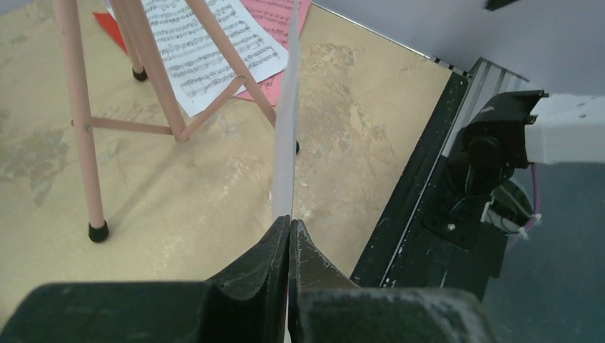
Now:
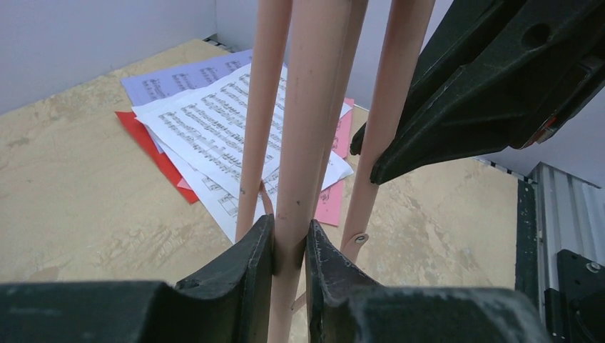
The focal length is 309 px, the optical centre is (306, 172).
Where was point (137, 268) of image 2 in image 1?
[118, 131]
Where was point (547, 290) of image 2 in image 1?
[439, 157]
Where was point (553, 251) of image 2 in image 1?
[457, 130]
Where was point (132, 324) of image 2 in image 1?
on the gripper
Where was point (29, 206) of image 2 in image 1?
[35, 88]
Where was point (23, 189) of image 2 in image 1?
[28, 75]
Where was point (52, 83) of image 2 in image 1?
out of view
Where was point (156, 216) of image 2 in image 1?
[131, 96]
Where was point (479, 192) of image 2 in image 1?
[409, 82]
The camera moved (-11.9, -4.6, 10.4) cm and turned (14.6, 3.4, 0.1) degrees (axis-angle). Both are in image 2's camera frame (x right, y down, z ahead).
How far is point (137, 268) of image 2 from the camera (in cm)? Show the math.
In image 1: (118, 131)
Lens distortion: small
Corrected for the turn = (118, 131) rotated by (-14.6, -3.4, -0.1) degrees = (92, 210)
Shift in y = 210 − 268 = -58 px
Pixels from centre = 210 − 172 = 38 px
Depth = (focal length × move down − pixels from centre × move ahead) / shift = (309 × (-4.6) − 38 × 10.4) / (-58) = (-1421.4 − 395.2) / (-58) = -1816.6 / (-58) = 31.3 cm
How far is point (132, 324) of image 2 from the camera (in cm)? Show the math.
In image 1: it moves with the camera, so can't triangulate
Estimated depth ≈ 3.4 cm
